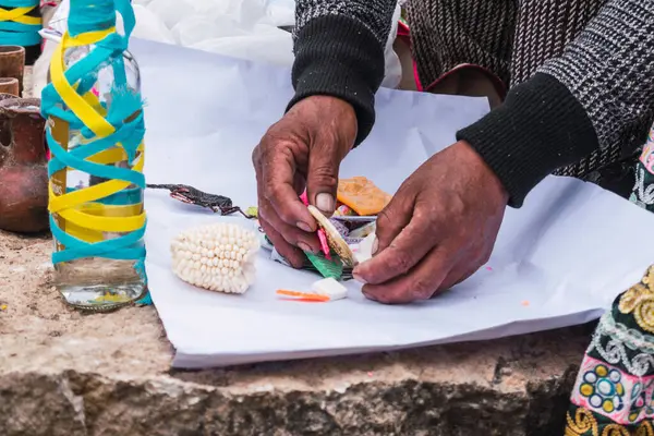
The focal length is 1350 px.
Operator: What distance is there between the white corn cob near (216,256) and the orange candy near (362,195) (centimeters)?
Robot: 23.3cm.
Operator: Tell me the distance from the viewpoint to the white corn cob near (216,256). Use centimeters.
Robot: 110.0cm.
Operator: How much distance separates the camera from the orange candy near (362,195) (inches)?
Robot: 50.8in.
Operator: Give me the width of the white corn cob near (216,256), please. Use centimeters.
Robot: 5.5cm.
